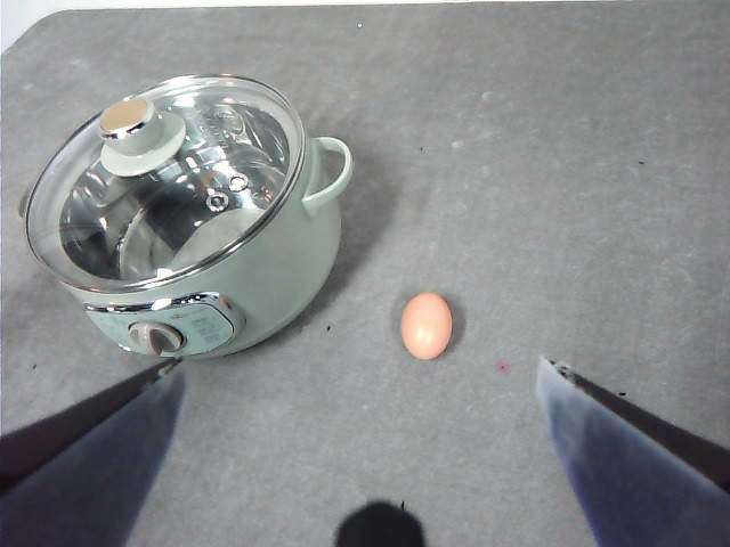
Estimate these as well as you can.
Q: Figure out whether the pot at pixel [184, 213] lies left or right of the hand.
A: Left.
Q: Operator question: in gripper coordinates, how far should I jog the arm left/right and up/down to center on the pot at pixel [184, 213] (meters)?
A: Left: 0.193 m, then down: 0.063 m.
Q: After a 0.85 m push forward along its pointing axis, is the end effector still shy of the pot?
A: No.
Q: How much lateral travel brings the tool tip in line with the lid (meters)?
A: Left: 0.192 m.
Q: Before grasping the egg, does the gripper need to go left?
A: No.
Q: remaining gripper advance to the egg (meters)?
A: 0.260 m.
